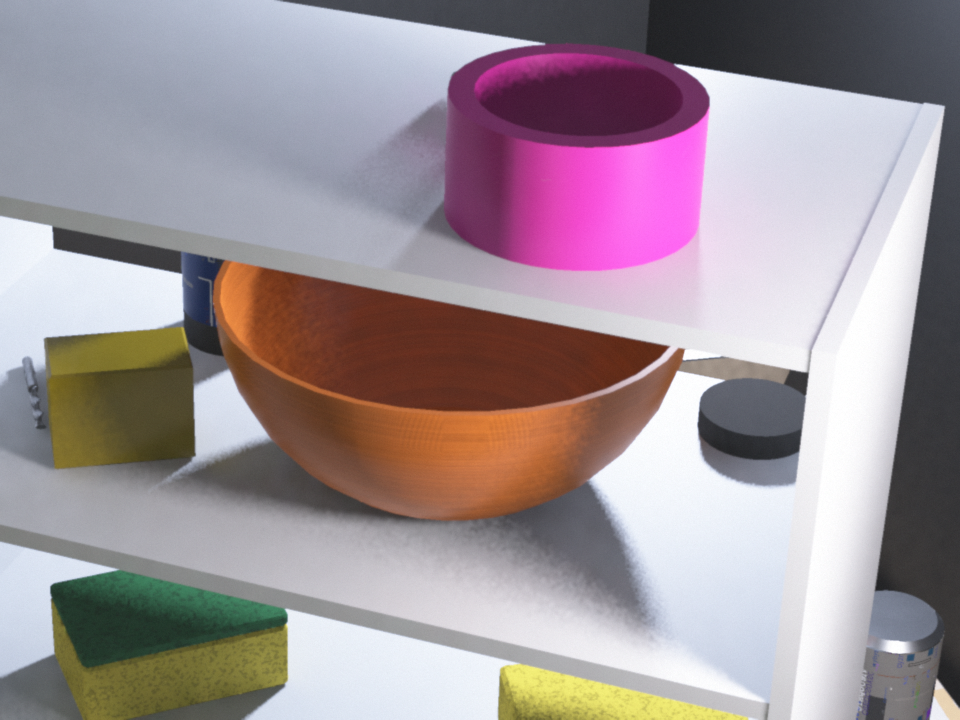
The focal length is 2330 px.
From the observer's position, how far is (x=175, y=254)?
1.743 meters

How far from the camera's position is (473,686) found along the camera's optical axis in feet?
3.623

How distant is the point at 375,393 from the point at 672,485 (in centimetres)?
13.9

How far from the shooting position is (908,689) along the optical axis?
120.0 centimetres

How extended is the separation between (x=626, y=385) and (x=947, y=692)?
0.586 metres

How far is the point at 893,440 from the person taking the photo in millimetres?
1038

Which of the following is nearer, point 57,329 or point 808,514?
point 808,514

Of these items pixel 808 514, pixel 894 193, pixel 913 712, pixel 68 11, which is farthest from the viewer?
pixel 913 712

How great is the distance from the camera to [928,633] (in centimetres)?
119.6

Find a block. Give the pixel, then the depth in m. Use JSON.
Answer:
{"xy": [120, 397], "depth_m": 0.969}

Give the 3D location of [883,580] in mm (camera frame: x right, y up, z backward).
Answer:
(254, -139, -1472)

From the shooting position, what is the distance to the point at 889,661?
3.904 ft

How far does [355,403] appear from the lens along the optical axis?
87.6 centimetres

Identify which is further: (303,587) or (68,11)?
(68,11)

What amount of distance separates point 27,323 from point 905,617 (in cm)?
47.1

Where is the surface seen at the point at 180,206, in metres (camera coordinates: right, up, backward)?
(-0.111, 0.057, -0.864)

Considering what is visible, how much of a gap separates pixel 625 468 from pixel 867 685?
0.275 metres

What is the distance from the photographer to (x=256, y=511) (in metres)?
0.958
